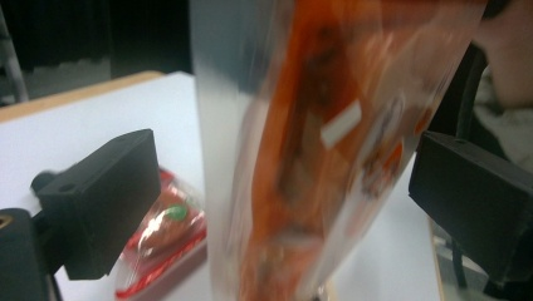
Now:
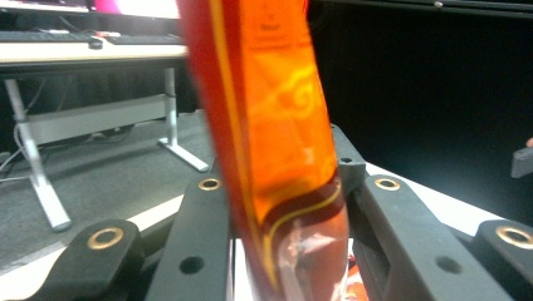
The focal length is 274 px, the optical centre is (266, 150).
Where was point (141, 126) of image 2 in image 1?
out of view
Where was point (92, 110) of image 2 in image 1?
out of view
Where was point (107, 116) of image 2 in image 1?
out of view
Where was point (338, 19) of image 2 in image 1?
out of view
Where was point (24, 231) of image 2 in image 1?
out of view
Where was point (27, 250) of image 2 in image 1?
out of view
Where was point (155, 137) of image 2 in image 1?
out of view
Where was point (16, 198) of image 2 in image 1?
out of view
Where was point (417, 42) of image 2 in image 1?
out of view
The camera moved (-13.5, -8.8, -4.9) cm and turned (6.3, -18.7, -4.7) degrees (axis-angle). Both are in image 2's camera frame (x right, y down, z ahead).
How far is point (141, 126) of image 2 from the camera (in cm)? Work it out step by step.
Same point in image 1: out of view, so can't triangulate
Depth ≈ 223.8 cm
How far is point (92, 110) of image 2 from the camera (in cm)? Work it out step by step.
Same point in image 1: out of view, so can't triangulate
Depth ≈ 146.7 cm
